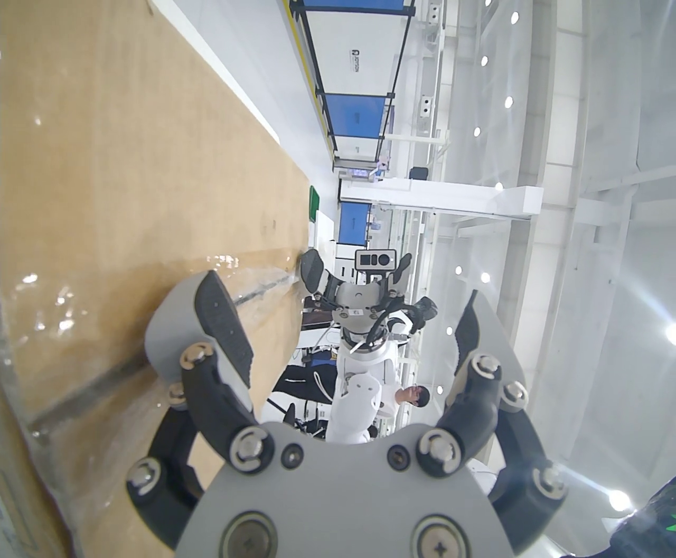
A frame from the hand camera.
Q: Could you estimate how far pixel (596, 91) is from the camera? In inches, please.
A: About 144.2 inches.
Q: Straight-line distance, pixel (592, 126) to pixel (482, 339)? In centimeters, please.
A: ~616.2 centimeters
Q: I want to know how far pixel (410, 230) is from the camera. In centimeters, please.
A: Roughly 693.0 centimeters from the viewpoint.
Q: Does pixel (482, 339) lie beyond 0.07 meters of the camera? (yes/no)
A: Yes.
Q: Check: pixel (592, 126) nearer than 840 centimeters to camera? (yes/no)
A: Yes.
